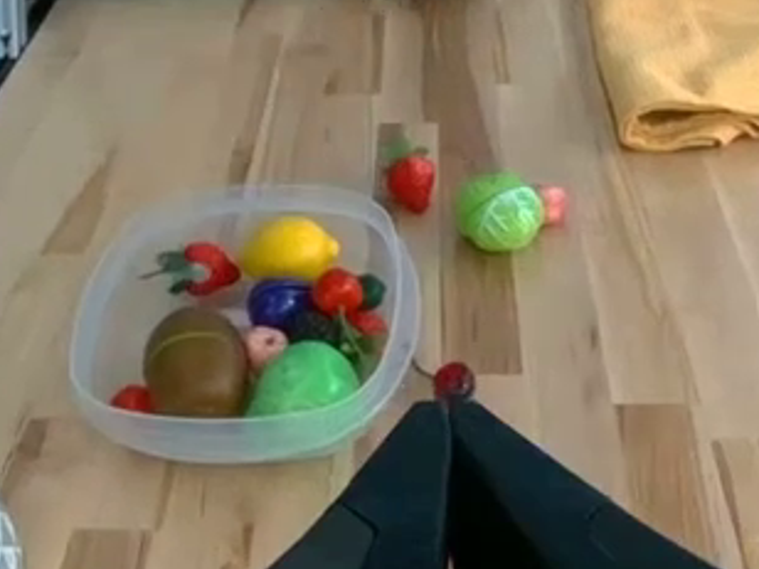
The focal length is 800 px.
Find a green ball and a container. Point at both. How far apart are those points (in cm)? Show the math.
Green ball: at (496, 200), depth: about 46.0 cm
Container: at (124, 306), depth: about 47.0 cm
Offset in the image plane: about 22.6 cm
Depth offset = 47.0 - 46.0 = 1.0 cm
Straight-line distance = sqrt(offset in the image plane^2 + depth offset^2) = sqrt(22.6^2 + 1.0^2) = 22.6 cm
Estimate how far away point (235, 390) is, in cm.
38.8
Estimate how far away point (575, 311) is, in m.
0.448
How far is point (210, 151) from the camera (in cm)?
56.9
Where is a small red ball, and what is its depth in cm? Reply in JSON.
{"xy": [452, 380], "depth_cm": 40.9}
